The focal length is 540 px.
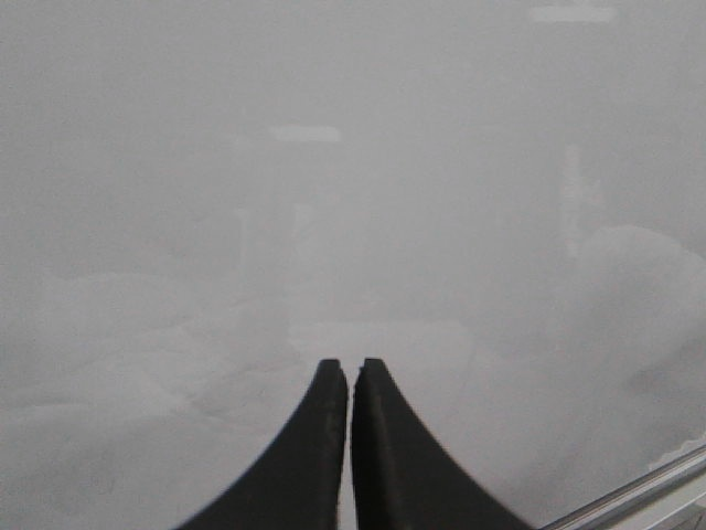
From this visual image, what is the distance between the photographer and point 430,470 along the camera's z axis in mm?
74

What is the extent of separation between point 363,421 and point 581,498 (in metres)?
0.281

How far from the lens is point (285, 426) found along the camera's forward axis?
0.086 meters

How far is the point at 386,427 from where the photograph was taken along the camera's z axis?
0.085 metres

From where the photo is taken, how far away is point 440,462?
77mm

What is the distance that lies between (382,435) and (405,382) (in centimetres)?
19.3

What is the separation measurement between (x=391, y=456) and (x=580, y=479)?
0.968ft

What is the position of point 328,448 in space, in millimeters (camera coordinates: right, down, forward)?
(-4, 30, 79)

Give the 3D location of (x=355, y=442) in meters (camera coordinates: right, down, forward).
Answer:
(0.000, 0.038, 0.104)

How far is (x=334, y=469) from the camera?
74mm

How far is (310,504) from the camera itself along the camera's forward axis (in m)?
0.065

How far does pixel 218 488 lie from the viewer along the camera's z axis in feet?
0.667

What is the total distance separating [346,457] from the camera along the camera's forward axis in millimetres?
160

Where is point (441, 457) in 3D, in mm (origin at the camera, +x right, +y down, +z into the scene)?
(13, 31, 78)

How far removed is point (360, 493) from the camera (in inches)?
3.96
